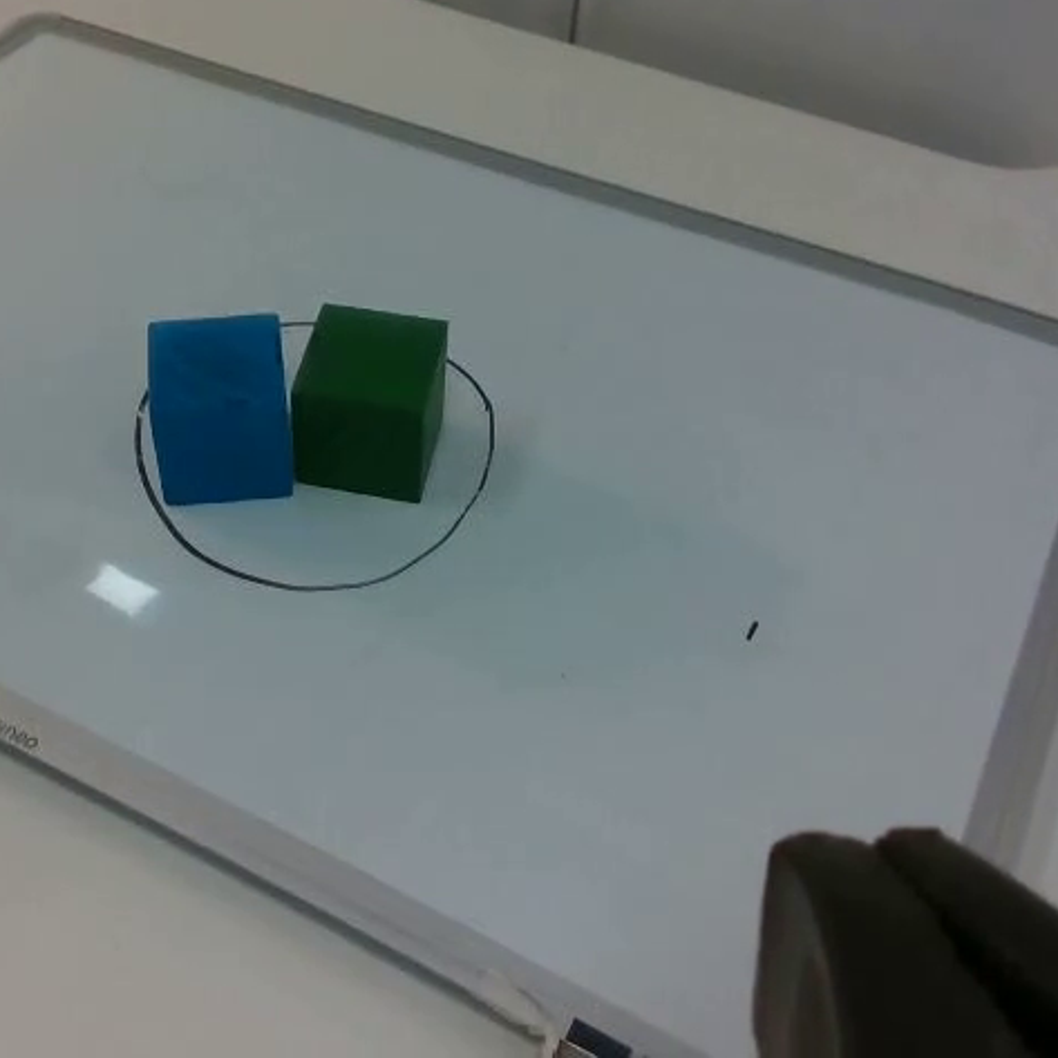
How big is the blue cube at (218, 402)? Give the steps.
Physical size ~ 6.8 cm
Edges: (211, 317), (226, 500)
Size in pixels = sqrt((226 - 211)**2 + (500 - 317)**2) = 184 px
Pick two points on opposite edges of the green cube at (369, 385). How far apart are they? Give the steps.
Physical size ~ 6.7 cm
Edges: (354, 491), (381, 312)
Size in pixels = sqrt((381 - 354)**2 + (491 - 312)**2) = 181 px
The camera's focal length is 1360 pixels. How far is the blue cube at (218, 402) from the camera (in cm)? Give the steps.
Depth = focal length * physical size / size in pixels = 1360 * 6.8 / 184 = 50.3 cm
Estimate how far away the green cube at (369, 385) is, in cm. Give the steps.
Depth = focal length * physical size / size in pixels = 1360 * 6.7 / 181 = 50.3 cm
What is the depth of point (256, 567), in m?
0.495
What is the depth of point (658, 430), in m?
0.541
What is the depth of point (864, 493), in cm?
51.8
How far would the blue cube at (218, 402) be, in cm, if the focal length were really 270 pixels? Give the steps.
Depth = focal length * physical size / size in pixels = 270 * 6.8 / 184 = 10.0 cm
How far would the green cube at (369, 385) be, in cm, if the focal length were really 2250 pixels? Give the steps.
Depth = focal length * physical size / size in pixels = 2250 * 6.7 / 181 = 83.3 cm
